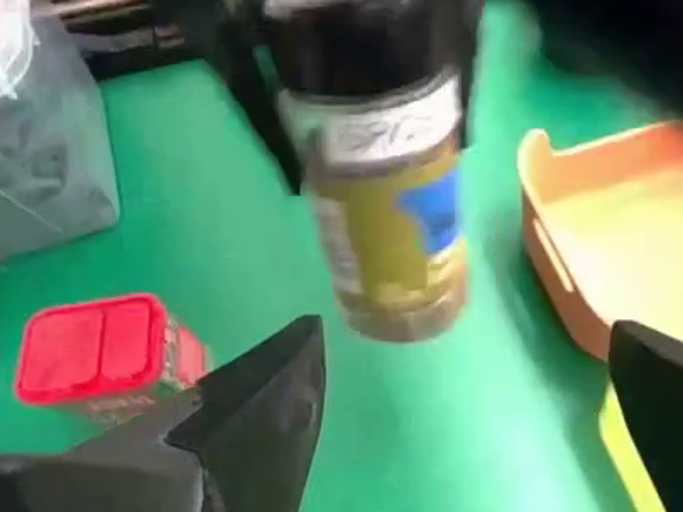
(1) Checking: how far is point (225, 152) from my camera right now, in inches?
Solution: 17.2
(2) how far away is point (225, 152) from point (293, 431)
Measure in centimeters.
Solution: 37.5
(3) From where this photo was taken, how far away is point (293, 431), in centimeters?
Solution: 8.7
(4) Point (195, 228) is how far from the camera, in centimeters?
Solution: 40.6
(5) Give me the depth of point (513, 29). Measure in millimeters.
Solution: 462
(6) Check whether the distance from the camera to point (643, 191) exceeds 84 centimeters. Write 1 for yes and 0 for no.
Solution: 0
